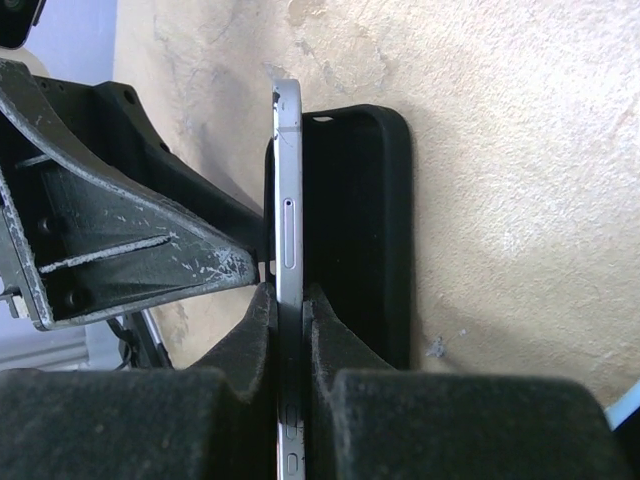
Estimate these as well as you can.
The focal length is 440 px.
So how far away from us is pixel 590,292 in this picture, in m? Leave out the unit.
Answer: 0.106
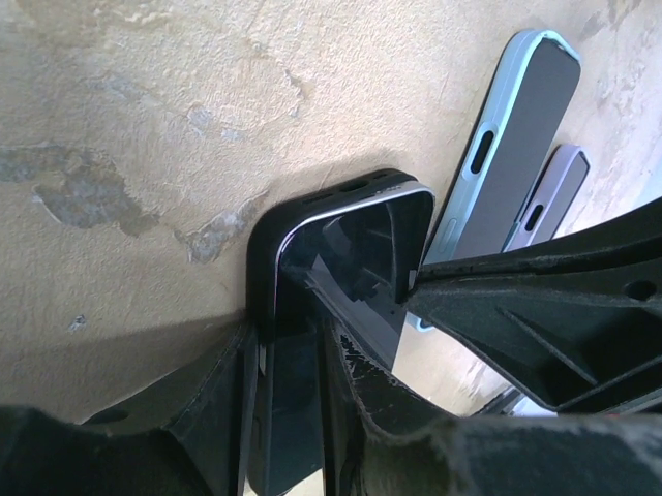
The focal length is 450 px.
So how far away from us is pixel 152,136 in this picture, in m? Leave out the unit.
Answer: 0.096
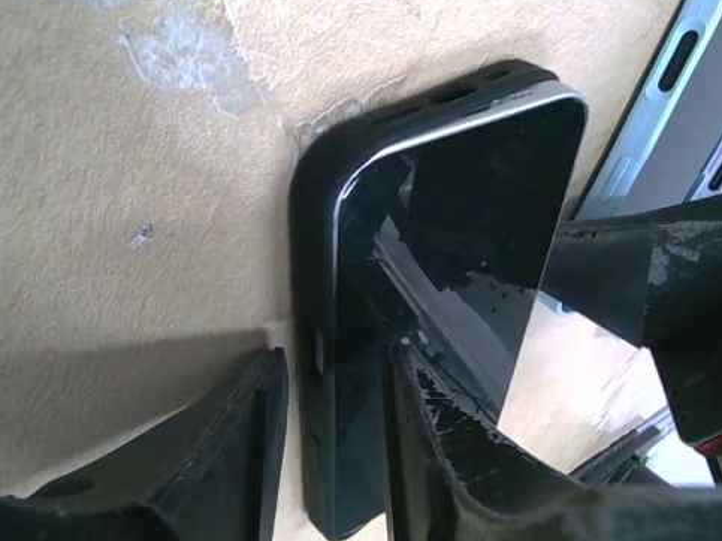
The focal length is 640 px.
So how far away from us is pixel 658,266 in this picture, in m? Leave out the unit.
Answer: 0.199
